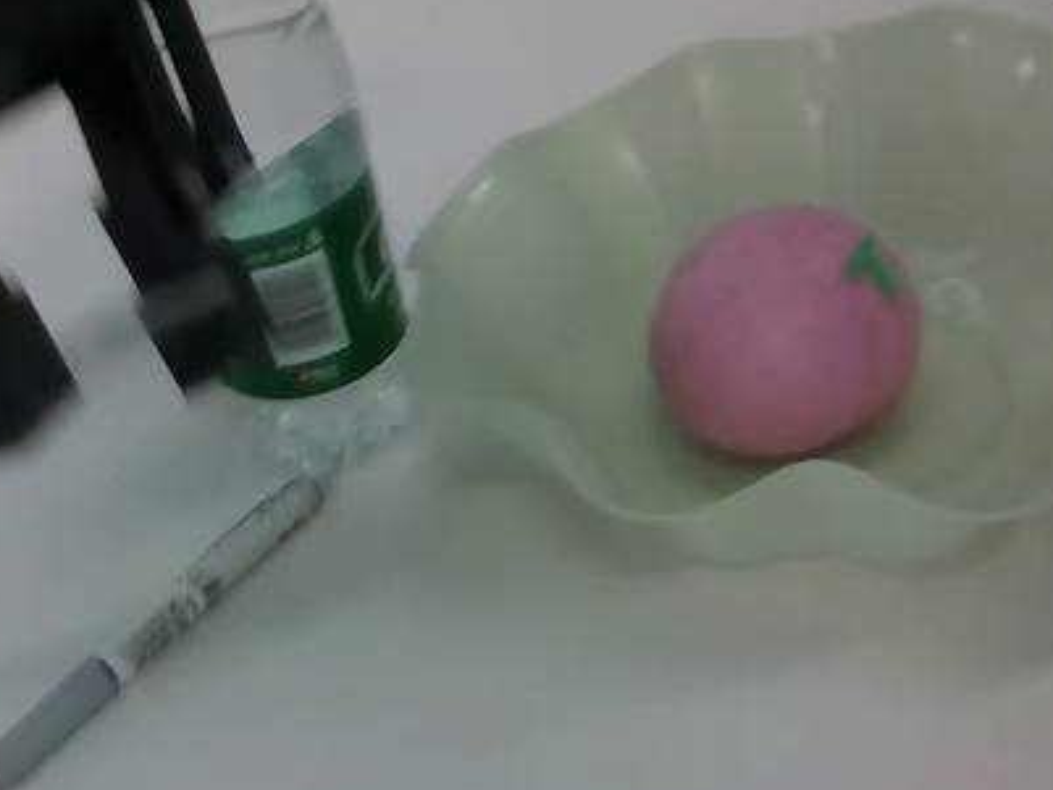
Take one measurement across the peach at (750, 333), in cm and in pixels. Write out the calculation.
Physical size ~ 6.4 cm
Edge pixels: (649, 333), (917, 333)
Apparent size = 917 - 649 = 268 px
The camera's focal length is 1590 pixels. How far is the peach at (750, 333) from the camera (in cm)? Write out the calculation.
Distance from the camera = focal length * physical size / apparent size = 1590 * 6.4 / 268 = 38.0 cm
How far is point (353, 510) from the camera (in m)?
0.45
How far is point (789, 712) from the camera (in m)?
0.36
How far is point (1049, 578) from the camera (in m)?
0.37
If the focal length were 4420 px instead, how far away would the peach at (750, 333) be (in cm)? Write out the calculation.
Distance from the camera = focal length * physical size / apparent size = 4420 * 6.4 / 268 = 105.6 cm
